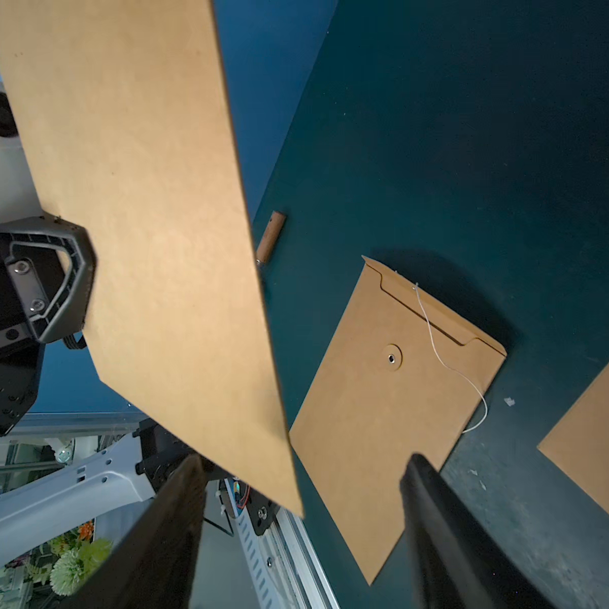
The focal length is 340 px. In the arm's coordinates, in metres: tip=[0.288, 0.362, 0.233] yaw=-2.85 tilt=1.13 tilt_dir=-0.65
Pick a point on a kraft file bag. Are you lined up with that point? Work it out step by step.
Kraft file bag: pixel (152, 211)
Spot straight below the gripper: (563, 450)
Error right in the image ~ -0.014 m
Error up in the image ~ 0.069 m
Image right, in the arm's axes = (cos(yaw), sin(yaw)) = (cos(-2.85), sin(-2.85)) = (-0.958, -0.287)
Image up, in the arm's axes = (-sin(yaw), cos(yaw)) = (0.287, -0.958)
Move = error right * image right + error up * image up = -0.014 * (-0.958, -0.287) + 0.069 * (0.287, -0.958) = (0.033, -0.062) m
Target = tip + move = (0.288, 0.362) + (0.033, -0.062) = (0.321, 0.300) m
Length of the move = sqrt(0.033**2 + (-0.062)**2) = 0.070 m
Lined up (within 0.02 m)? 0.070 >= 0.02, so no
